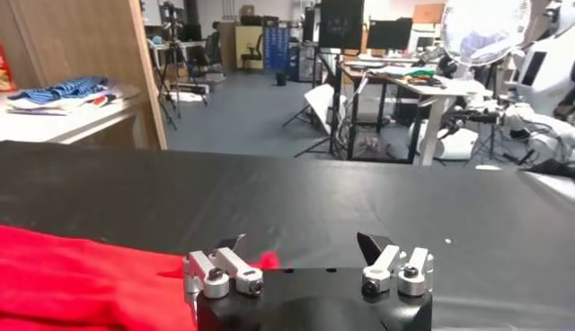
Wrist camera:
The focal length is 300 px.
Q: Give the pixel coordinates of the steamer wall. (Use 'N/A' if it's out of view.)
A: N/A
Q: How far away does the red cloth near x=81, y=284 sit from the point where this was shot? (Use 'N/A' if it's out of view.)
A: 0.3 m
